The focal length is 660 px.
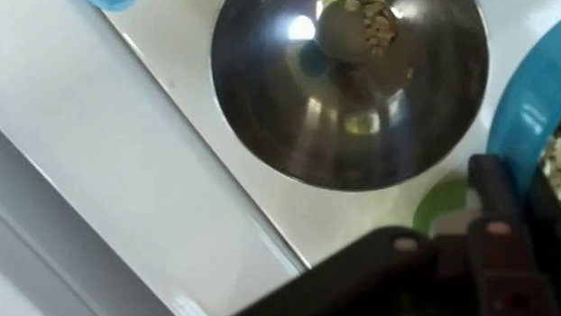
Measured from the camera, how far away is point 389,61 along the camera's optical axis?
332 millimetres

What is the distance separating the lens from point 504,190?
14.0 cm

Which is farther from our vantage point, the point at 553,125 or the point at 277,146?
the point at 277,146

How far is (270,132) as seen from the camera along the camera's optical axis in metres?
0.311

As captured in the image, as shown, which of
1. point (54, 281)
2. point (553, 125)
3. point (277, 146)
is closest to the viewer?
point (553, 125)

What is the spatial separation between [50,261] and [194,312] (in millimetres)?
106

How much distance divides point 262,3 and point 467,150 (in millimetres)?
150

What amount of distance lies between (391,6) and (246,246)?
6.82 inches

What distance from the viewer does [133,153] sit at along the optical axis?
384 millimetres

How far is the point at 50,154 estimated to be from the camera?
38.6 centimetres

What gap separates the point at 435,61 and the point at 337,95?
0.054 meters

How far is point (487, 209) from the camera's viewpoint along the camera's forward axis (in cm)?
13.6

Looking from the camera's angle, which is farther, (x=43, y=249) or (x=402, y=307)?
(x=43, y=249)

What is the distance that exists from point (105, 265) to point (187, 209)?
0.439ft

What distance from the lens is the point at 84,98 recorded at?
37.0cm

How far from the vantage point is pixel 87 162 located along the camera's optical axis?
38.8 centimetres

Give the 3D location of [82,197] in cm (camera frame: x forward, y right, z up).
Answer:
(39.8, -11.0, -2.2)

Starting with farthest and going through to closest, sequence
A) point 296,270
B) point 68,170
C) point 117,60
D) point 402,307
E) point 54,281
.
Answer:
point 54,281 > point 296,270 > point 68,170 > point 117,60 > point 402,307

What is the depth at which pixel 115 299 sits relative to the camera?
0.500m

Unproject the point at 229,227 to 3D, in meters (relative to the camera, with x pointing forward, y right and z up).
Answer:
(0.405, -0.029, -0.041)

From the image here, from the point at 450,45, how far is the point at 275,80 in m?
0.085

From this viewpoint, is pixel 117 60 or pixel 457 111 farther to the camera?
pixel 117 60

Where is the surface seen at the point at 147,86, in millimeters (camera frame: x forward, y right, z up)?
(366, -69, 39)
